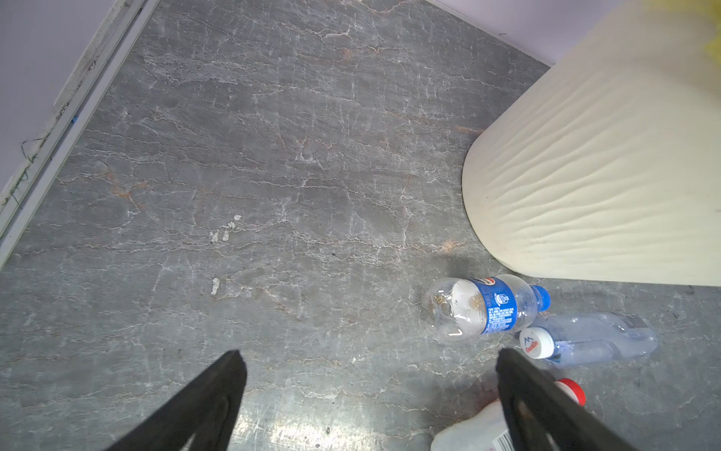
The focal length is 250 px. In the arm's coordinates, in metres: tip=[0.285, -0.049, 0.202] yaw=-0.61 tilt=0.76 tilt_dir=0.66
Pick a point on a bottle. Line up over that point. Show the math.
Bottle: pixel (474, 307)
Spot straight below the gripper: (314, 320)
Gap right in the picture ≈ 0.152 m
Gap up in the picture ≈ 0.011 m
Picture right, in the arm's axes = (cos(yaw), sin(yaw)) = (cos(-0.61), sin(-0.61)) = (0.820, -0.573)
Picture up, in the arm's axes = (-sin(yaw), cos(yaw)) = (0.573, 0.820)
Move = gap right × picture right + gap up × picture up = 0.152 × (0.820, -0.573) + 0.011 × (0.573, 0.820) = (0.131, -0.078) m
Goal = tip + move = (0.285, -0.049) + (0.131, -0.078) = (0.416, -0.127) m
Distance to move = √(0.131² + (-0.078)²) = 0.152 m
Lined up before moving (within 0.02 m)? 0.152 ≥ 0.02, so no
